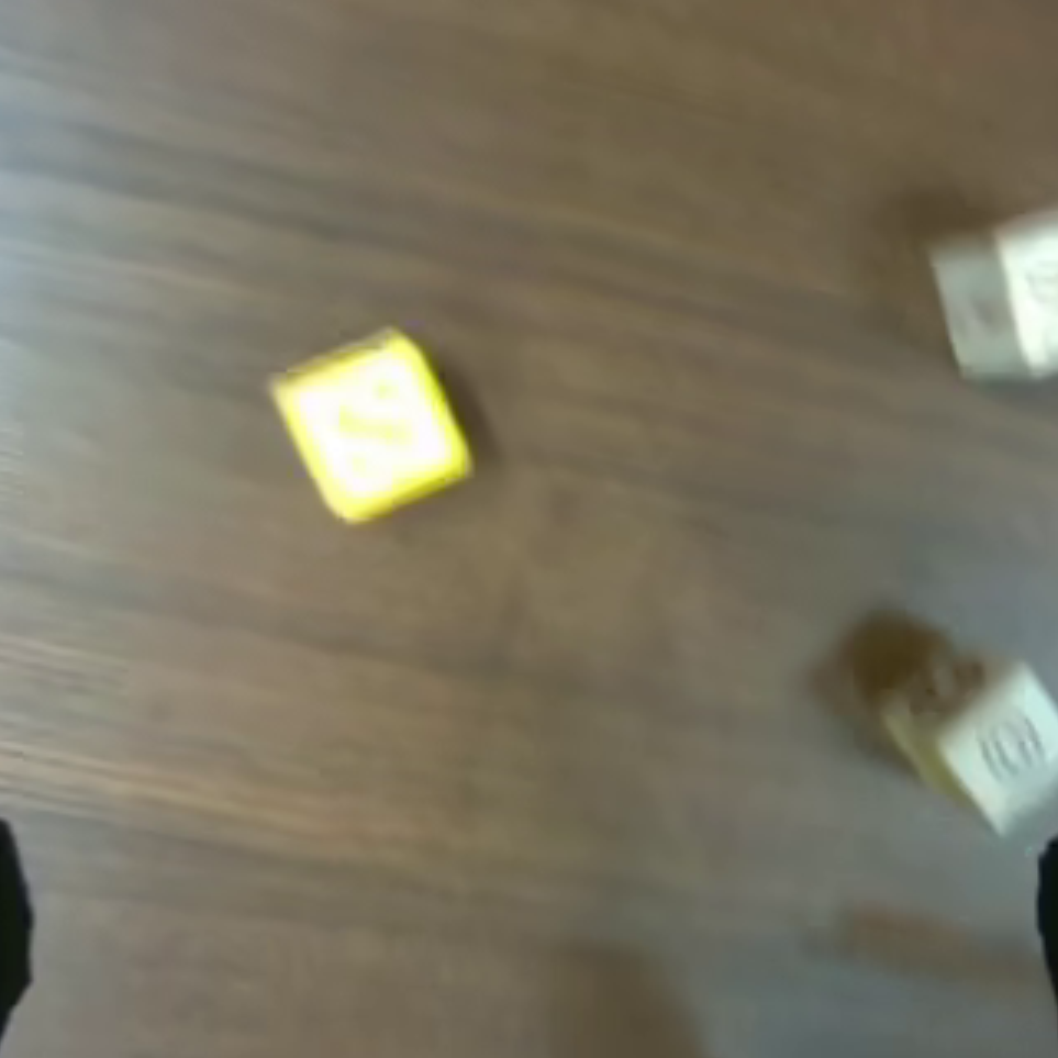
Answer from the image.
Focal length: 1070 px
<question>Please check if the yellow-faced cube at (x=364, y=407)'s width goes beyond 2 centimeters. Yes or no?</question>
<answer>Yes</answer>
